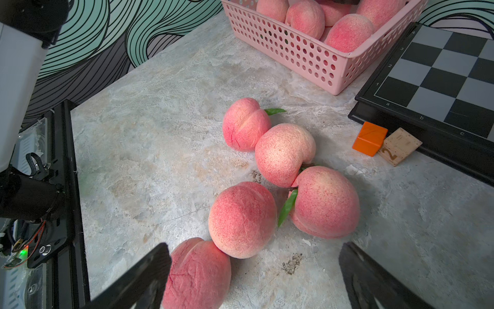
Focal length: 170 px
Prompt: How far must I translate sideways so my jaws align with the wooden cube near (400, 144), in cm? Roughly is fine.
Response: Right by 18 centimetres

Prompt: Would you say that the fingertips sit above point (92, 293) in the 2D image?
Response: Yes

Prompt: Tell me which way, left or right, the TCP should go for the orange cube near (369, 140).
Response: Right

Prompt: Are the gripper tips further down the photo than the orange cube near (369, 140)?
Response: Yes

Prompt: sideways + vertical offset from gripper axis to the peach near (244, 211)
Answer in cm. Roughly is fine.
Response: Left by 1 centimetre, down by 4 centimetres

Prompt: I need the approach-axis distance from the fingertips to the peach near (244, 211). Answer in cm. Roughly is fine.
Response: Approx. 7 centimetres

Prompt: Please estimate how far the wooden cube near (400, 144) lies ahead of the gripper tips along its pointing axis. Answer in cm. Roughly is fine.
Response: Approx. 14 centimetres

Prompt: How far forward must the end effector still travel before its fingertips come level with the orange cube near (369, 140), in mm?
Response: Approx. 150 millimetres

